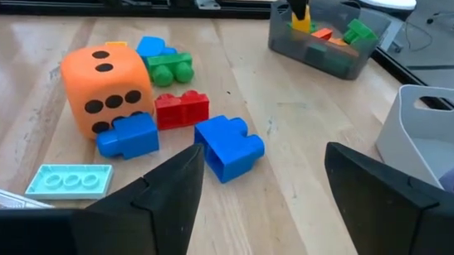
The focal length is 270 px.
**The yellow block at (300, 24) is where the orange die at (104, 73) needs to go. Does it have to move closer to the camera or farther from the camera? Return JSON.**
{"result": "farther"}

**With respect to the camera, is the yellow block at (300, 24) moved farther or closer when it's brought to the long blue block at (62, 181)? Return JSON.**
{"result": "closer"}

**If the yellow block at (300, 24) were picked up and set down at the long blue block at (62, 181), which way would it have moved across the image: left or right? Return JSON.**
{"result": "left"}

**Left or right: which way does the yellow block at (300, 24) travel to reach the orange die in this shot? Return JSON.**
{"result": "left"}

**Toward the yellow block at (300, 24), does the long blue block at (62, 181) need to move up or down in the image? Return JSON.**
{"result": "up"}

